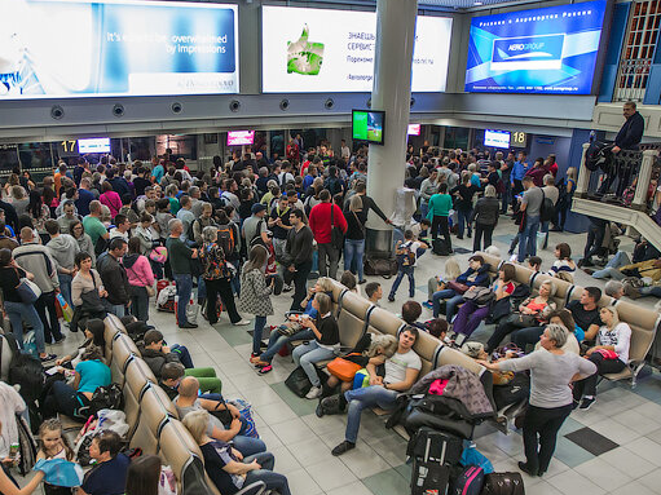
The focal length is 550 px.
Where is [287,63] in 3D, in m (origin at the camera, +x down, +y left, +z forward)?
(-5.09, 1.27, 15.58)

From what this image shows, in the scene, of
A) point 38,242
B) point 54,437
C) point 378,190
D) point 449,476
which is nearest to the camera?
point 54,437

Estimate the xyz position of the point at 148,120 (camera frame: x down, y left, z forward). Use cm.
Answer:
(-324, 473, 1385)

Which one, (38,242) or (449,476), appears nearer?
(449,476)

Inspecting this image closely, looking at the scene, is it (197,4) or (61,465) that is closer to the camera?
(61,465)

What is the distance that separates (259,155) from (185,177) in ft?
12.2

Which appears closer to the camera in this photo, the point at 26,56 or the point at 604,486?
the point at 604,486

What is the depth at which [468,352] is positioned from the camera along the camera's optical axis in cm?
620

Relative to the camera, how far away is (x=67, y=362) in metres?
5.52

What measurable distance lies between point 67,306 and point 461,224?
9.48 m

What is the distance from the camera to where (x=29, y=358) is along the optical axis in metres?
5.13

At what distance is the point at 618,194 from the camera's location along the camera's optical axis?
11.2 meters

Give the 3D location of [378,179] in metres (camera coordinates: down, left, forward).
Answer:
(-1.31, -0.88, 10.95)

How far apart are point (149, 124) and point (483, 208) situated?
8.44 m

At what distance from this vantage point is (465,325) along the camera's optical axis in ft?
26.0

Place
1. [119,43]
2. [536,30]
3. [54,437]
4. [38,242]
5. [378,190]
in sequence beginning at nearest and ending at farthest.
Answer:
[54,437]
[38,242]
[378,190]
[119,43]
[536,30]

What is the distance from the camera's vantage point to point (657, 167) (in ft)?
33.5

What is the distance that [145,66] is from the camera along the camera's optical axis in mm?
13422

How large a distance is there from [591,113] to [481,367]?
12.0m

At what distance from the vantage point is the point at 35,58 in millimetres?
12009

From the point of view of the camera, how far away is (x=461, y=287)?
27.4 ft

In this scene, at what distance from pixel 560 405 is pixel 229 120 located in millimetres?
12270

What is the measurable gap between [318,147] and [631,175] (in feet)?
30.2
